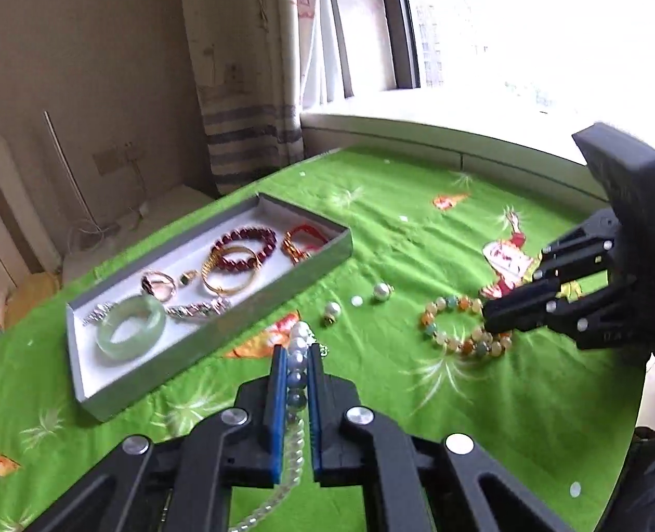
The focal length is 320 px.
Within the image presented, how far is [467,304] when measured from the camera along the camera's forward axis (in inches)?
9.82

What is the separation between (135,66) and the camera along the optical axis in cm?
76.2

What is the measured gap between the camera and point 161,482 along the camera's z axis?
0.058 metres

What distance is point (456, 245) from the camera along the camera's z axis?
1.047 feet

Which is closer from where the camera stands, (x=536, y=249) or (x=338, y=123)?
(x=536, y=249)

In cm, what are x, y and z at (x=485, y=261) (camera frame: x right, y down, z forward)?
(15.9, -0.5, 29.4)

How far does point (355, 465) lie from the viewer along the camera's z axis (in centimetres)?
6.7

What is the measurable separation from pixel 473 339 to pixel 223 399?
0.628 feet

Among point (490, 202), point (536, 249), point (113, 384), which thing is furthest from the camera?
point (490, 202)

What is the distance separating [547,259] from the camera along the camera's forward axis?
0.201m

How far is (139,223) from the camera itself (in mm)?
836

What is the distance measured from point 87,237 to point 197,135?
53.1cm

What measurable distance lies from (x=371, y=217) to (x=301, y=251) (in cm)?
10.5

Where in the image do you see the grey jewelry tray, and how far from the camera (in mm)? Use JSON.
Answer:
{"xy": [215, 335], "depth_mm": 240}

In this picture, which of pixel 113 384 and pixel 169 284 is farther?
pixel 169 284

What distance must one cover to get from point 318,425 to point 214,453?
0.099 feet

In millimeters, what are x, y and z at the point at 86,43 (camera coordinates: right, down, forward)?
(-731, -721, 604)

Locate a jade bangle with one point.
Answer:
(131, 327)

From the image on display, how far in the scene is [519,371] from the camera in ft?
0.637

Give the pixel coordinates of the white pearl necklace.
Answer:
(296,381)
